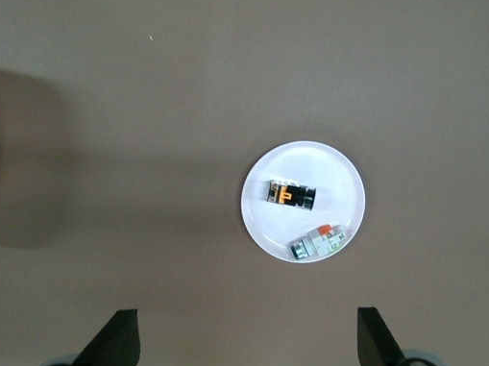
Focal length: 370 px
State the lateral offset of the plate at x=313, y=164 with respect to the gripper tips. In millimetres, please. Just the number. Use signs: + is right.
77
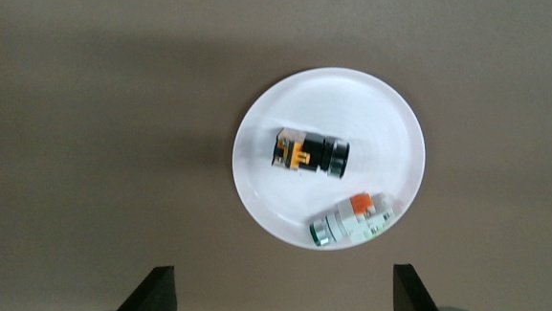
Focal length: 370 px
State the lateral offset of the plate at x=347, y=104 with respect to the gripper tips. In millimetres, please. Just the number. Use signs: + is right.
50
